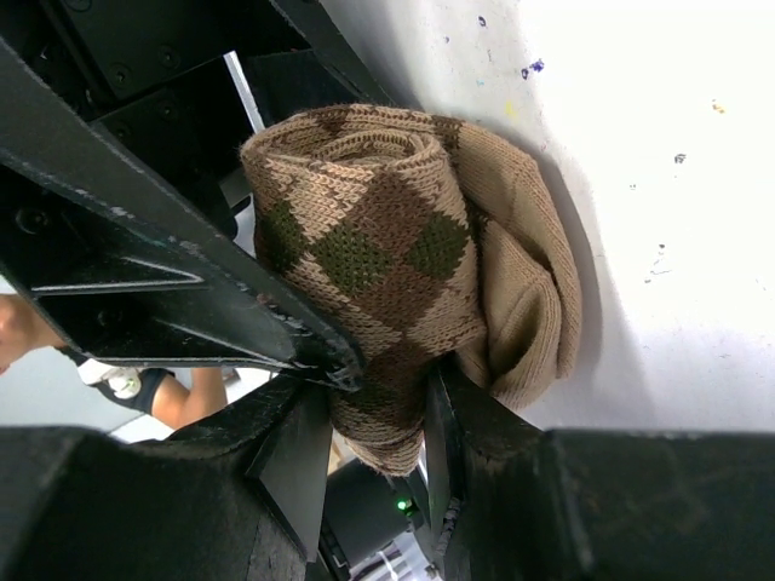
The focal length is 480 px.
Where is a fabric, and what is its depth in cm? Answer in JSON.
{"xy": [409, 220], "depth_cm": 9.2}
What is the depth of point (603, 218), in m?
0.092
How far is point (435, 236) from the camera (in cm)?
9.5
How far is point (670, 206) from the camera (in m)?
0.078
